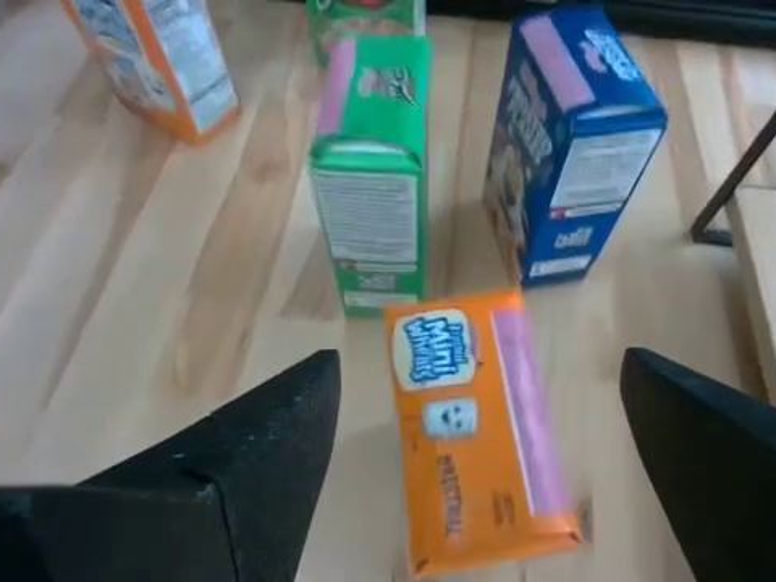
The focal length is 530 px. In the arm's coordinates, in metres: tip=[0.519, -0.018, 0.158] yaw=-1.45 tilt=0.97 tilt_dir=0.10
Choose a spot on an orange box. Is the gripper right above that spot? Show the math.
Orange box: pixel (468, 424)
Going straight down, the gripper lands at: (485, 427)
Offset right in the picture: about -0.005 m
Offset up in the picture: about 0.001 m
Picture right, in the arm's axes = (cos(yaw), sin(yaw)) = (cos(-1.45), sin(-1.45)) = (0.121, -0.993)
Picture up, in the arm's axes = (-sin(yaw), cos(yaw)) = (0.993, 0.121)
Move = offset right * picture right + offset up * picture up = -0.005 * (0.121, -0.993) + 0.001 * (0.993, 0.121) = (0.000, 0.005) m
New position = tip + move = (0.519, -0.018) + (0.000, 0.005) = (0.519, -0.013) m
Distance to move = sqrt(0.000^2 + 0.005^2) = 0.005 m
Lined up (within 0.02 m)? 0.005 < 0.02, so yes
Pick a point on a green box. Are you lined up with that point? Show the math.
Green box: pixel (367, 191)
Going straight down, the gripper lands at: (485, 427)
Offset right in the picture: about -0.038 m
Offset up in the picture: about 0.091 m
Picture right, in the arm's axes = (cos(yaw), sin(yaw)) = (cos(-1.45), sin(-1.45)) = (0.121, -0.993)
Picture up, in the arm's axes = (-sin(yaw), cos(yaw)) = (0.993, 0.121)
Move = offset right * picture right + offset up * picture up = -0.038 * (0.121, -0.993) + 0.091 * (0.993, 0.121) = (0.086, 0.049) m
New position = tip + move = (0.519, -0.018) + (0.086, 0.049) = (0.605, 0.031) m
Distance to move = sqrt(0.086^2 + 0.049^2) = 0.099 m
Lined up (within 0.02 m)? 0.099 >= 0.02, so no
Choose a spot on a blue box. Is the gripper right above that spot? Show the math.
Blue box: pixel (573, 146)
Going straight down, the gripper lands at: (485, 427)
Offset right in the picture: about 0.038 m
Offset up in the picture: about 0.113 m
Picture right, in the arm's axes = (cos(yaw), sin(yaw)) = (cos(-1.45), sin(-1.45)) = (0.121, -0.993)
Picture up, in the arm's axes = (-sin(yaw), cos(yaw)) = (0.993, 0.121)
Move = offset right * picture right + offset up * picture up = 0.038 * (0.121, -0.993) + 0.113 * (0.993, 0.121) = (0.117, -0.024) m
New position = tip + move = (0.519, -0.018) + (0.117, -0.024) = (0.636, -0.042) m
Distance to move = sqrt(0.117^2 + (-0.024)^2) = 0.119 m
Lined up (within 0.02 m)? 0.119 >= 0.02, so no
